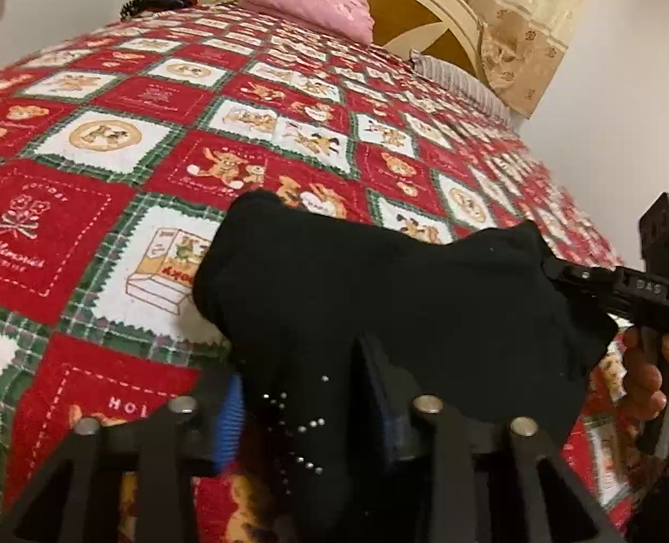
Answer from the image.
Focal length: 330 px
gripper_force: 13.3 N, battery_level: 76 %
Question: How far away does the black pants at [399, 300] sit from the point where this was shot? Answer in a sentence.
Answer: The black pants at [399, 300] sit about 14.1 cm away.

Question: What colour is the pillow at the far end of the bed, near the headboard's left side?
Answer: Pink

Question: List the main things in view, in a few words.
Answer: Bed with patterned cover, dark cloth, pillows, headboard, curtain, grippers, hand

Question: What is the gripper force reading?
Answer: The gripper force reading is 13.3 N.

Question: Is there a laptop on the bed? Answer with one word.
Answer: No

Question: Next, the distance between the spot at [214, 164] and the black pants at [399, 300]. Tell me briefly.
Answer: Estimated: 15.0 cm.

